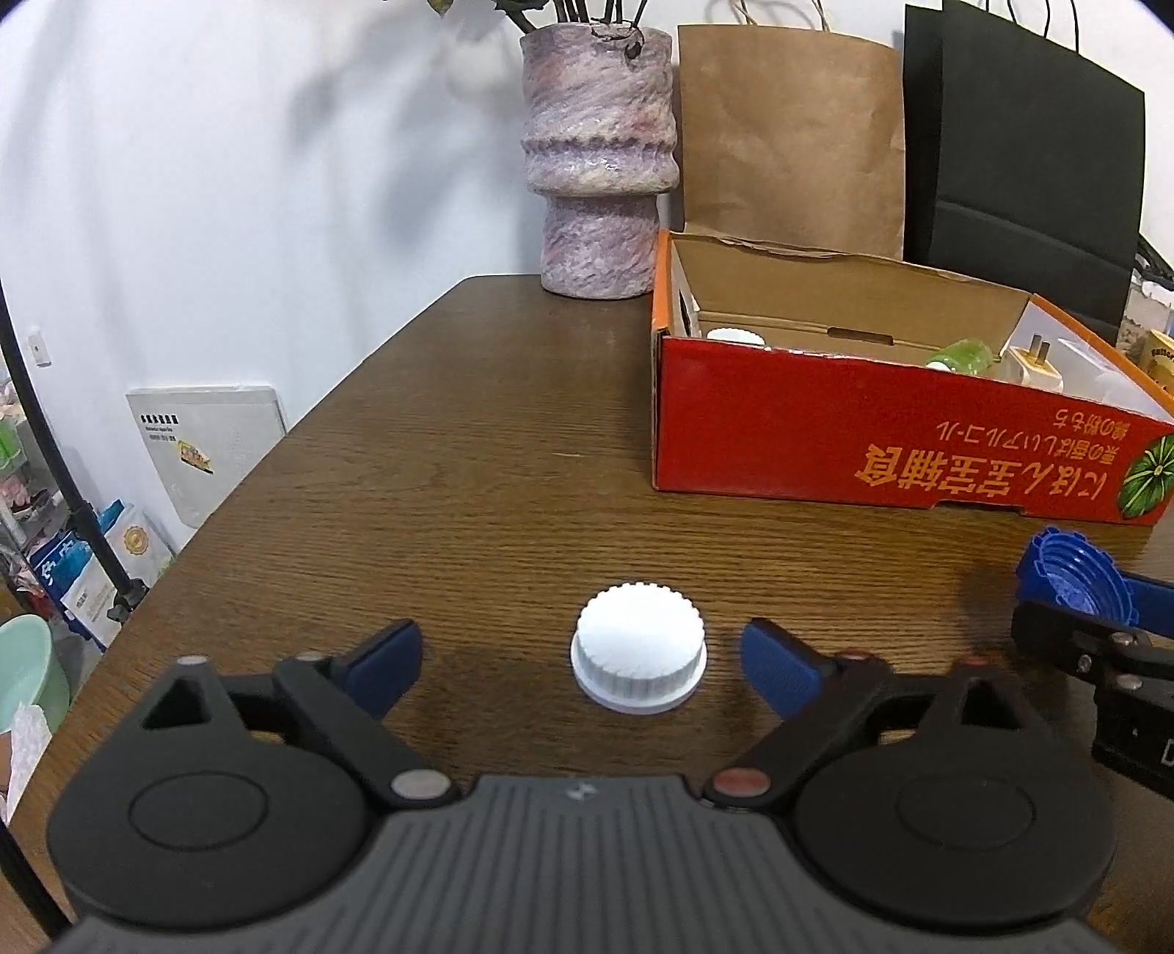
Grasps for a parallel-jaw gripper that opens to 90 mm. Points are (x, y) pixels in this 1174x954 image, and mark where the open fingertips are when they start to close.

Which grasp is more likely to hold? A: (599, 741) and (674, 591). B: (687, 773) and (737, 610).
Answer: A

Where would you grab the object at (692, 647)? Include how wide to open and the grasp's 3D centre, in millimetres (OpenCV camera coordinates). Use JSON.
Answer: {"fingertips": [[536, 649], [737, 665]], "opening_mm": 62, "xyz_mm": [16, 51, 160]}

